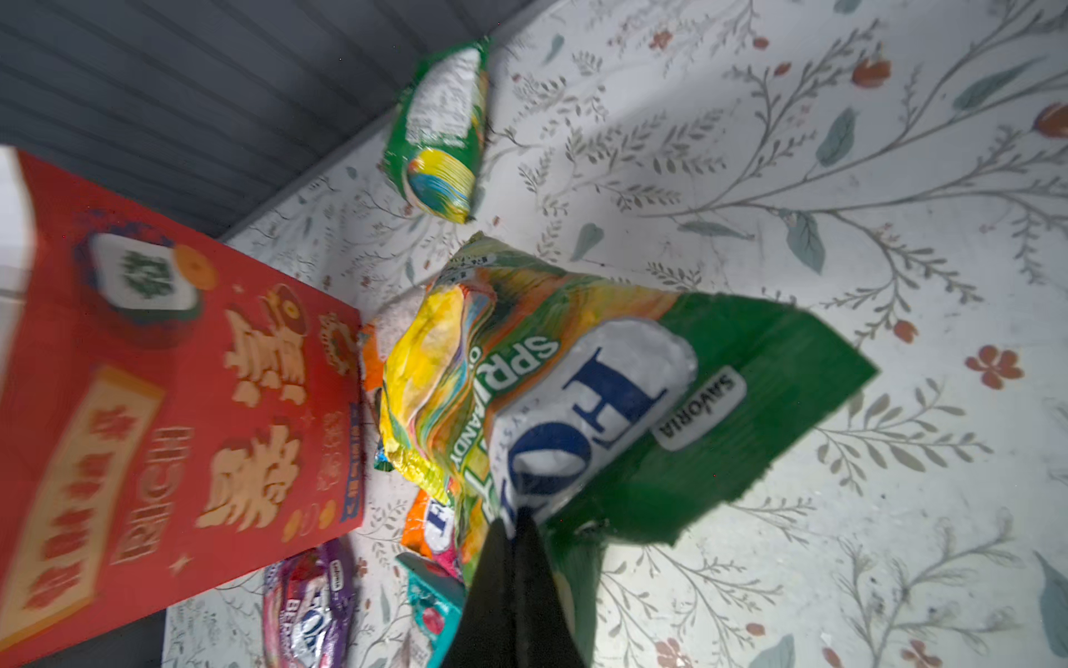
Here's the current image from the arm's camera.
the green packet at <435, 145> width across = 79 mm.
